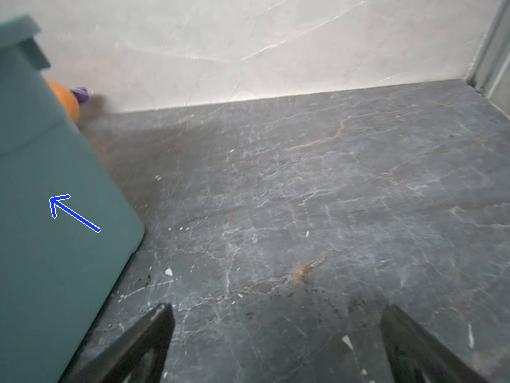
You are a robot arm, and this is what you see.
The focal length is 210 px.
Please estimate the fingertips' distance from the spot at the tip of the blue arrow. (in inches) 6.7 in
